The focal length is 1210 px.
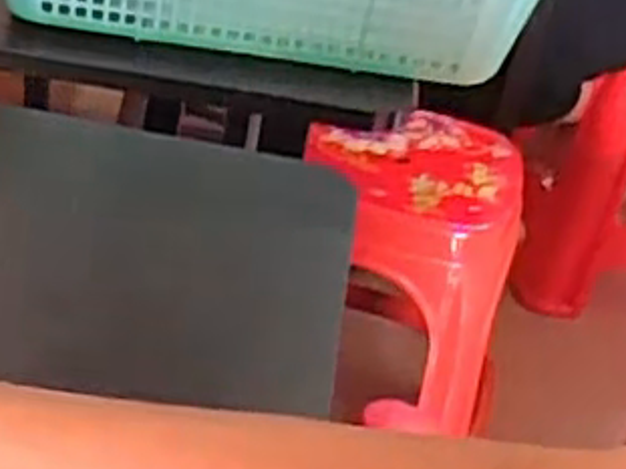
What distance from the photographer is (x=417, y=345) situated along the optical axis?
5.687 ft

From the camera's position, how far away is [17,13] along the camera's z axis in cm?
78.0

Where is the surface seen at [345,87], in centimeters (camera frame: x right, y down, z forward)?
(1.9, -9.2, 76.8)

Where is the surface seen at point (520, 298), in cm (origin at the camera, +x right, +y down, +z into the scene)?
(31.1, 9.8, 192.2)

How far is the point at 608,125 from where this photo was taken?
1832mm

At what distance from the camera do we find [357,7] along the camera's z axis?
0.748 m

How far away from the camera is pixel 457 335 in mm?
1392

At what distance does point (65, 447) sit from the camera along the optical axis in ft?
1.150

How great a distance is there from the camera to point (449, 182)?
52.97 inches

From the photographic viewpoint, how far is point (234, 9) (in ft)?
2.445

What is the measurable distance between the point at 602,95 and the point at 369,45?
1.095 metres

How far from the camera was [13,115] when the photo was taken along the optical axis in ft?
2.227

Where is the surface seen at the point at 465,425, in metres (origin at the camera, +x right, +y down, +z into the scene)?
(0.175, 0.224, 1.462)
